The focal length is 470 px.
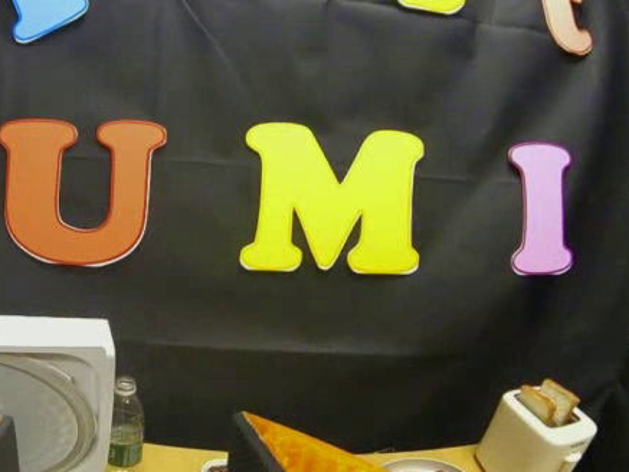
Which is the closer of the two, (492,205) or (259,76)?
(259,76)

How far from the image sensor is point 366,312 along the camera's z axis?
84.6 cm

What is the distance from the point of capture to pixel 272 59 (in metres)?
0.77

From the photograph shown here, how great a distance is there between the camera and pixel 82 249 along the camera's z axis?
28.59 inches

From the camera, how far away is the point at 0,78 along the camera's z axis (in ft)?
2.14

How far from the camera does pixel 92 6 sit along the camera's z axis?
677 mm

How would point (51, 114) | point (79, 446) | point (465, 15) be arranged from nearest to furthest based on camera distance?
point (79, 446) < point (51, 114) < point (465, 15)

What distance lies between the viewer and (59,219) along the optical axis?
71.1 cm

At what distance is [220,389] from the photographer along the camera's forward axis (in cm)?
80.0

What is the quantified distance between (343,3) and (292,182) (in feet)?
1.31

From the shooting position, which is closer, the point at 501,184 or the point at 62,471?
the point at 62,471

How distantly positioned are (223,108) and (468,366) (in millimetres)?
734

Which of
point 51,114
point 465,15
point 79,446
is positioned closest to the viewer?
point 79,446

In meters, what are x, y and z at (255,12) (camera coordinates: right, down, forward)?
(-0.075, -0.457, 0.743)

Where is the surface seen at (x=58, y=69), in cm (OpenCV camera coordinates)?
(-43.8, -35.0, 68.2)

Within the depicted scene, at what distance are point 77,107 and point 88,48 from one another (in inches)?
5.18

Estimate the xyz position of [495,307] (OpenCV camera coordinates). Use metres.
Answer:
(0.375, 0.154, 0.862)

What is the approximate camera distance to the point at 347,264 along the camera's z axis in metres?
0.83

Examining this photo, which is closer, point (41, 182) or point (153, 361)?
point (41, 182)

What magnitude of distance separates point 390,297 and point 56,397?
25.61 inches

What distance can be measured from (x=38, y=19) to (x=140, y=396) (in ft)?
2.78

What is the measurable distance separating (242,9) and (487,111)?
0.51m

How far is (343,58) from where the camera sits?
78.5 centimetres
